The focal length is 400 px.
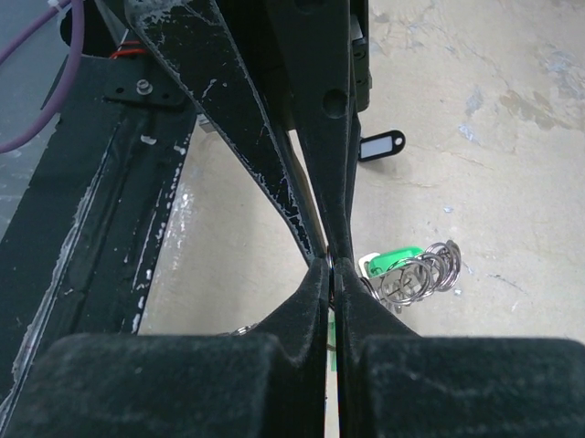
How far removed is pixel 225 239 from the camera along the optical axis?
31.5 cm

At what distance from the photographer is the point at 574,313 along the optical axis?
28.2 centimetres

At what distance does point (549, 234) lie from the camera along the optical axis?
31.1 centimetres

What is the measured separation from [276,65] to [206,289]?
0.213m

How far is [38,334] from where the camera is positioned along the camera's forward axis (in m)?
0.281

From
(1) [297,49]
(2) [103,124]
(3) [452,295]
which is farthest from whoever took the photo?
(2) [103,124]

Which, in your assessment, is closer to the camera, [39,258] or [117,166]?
[39,258]

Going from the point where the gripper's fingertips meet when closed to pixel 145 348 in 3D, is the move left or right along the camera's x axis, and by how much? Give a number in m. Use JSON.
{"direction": "left", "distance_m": 0.028}

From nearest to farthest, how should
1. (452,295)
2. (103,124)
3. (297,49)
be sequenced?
1. (297,49)
2. (452,295)
3. (103,124)

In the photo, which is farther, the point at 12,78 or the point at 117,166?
the point at 12,78

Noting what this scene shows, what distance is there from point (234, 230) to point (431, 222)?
0.160 metres

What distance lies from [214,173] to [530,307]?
274mm

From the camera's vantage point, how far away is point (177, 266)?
0.306m

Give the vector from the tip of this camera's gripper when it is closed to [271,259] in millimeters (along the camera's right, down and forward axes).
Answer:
(-30, 13, 158)

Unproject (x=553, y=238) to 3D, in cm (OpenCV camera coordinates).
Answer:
(21.8, 1.6, 30.9)

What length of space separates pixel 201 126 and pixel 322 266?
262mm

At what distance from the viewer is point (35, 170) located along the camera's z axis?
0.334 metres

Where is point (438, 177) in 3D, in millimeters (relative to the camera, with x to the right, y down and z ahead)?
(127, -36, 335)

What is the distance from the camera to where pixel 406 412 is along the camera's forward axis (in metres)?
0.030

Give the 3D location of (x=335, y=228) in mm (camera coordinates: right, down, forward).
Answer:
(16, 4, 144)

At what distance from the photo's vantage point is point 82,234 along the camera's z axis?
0.312m

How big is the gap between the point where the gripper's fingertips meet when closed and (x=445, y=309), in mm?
177

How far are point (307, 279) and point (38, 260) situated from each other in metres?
0.260

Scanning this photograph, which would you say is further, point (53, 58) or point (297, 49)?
point (53, 58)

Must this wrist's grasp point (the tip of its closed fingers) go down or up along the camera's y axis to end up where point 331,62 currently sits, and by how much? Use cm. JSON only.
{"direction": "up", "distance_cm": 6.2}

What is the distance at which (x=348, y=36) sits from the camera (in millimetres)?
107

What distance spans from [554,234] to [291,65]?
0.993 ft
